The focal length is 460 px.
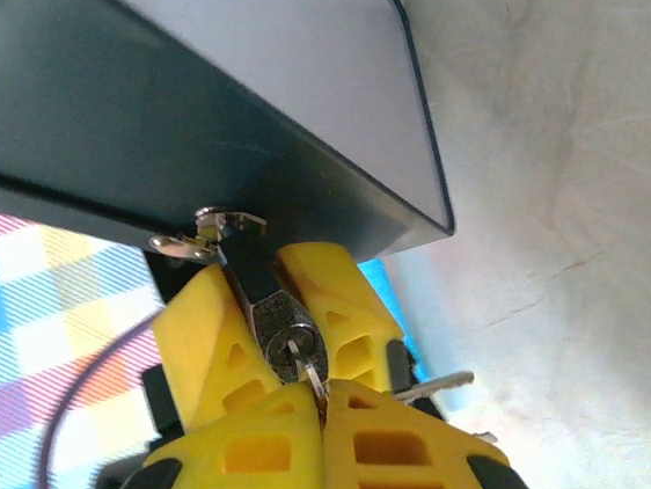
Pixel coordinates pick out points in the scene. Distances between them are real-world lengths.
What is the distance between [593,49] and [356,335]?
0.098 metres

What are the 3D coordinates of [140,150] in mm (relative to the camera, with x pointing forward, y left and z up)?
(101, 42, 21)

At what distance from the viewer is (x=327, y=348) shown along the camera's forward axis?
4.38 inches

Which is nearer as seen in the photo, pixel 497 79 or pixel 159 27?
pixel 159 27

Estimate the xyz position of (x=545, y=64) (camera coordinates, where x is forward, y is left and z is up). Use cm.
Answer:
(14.0, -6.8, 5.6)

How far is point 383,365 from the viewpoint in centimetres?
12.3

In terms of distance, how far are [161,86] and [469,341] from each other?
0.254 m

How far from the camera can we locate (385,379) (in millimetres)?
126

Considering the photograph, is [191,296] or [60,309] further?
[60,309]

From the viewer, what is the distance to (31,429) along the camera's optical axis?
77.6 cm

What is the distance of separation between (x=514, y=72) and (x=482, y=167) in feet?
0.168

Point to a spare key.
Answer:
[437,386]

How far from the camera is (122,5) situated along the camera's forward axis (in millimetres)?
73

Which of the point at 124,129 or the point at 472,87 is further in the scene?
the point at 472,87

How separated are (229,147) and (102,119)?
1.10 inches

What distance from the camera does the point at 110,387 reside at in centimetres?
79.2

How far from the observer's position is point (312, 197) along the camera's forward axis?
130mm

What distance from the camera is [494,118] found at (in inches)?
6.99
